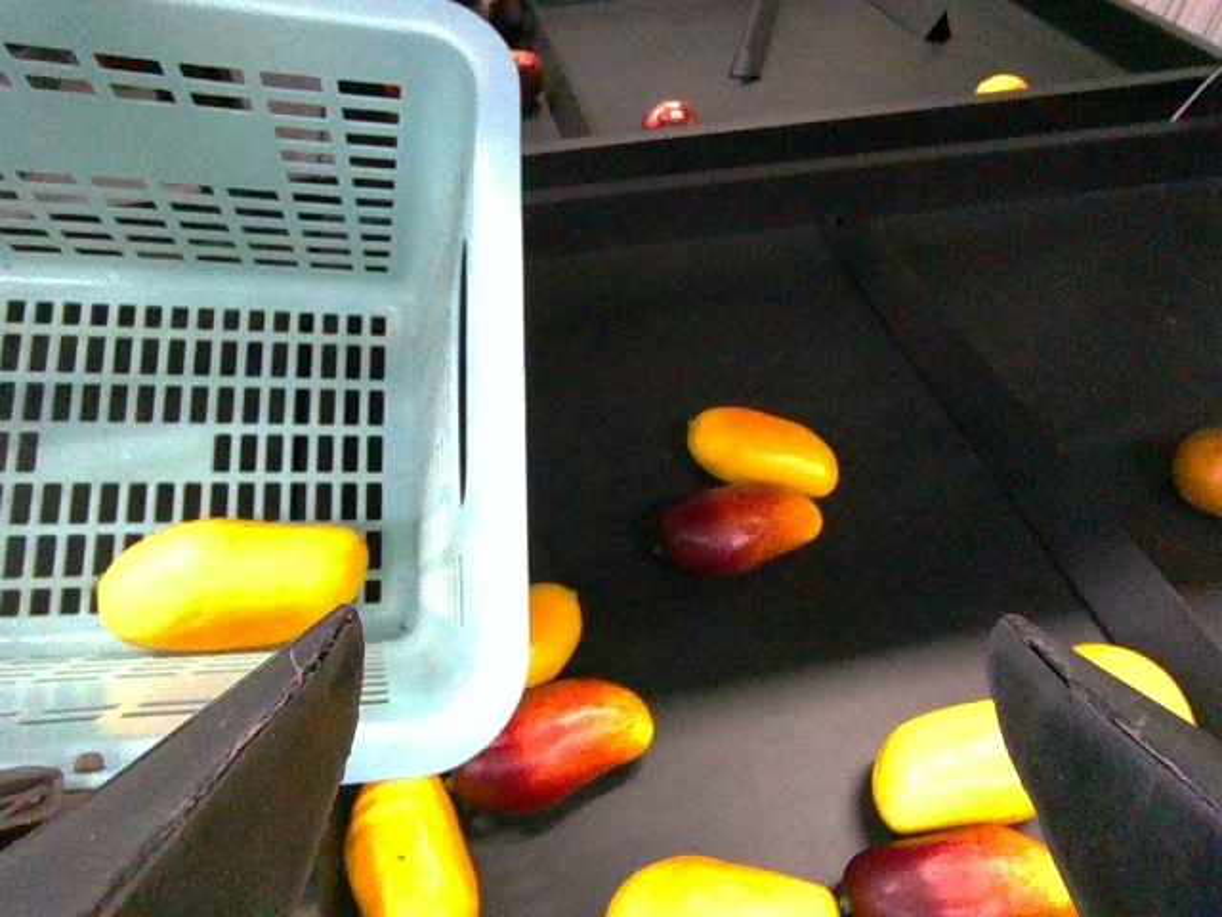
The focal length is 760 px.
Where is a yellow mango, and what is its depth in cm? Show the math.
Position in the image: (210, 583)
Edges: (232, 520), (232, 648)
Apparent size = 648 - 520 = 128 px
True size ≈ 6.3 cm
Distance from the camera = focal length * true size / apparent size = 760 * 6.3 / 128 = 37.4 cm
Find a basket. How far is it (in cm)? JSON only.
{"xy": [260, 195], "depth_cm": 37.7}
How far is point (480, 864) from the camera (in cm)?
41.6
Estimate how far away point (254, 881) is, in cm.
7.6
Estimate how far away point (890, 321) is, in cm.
75.9
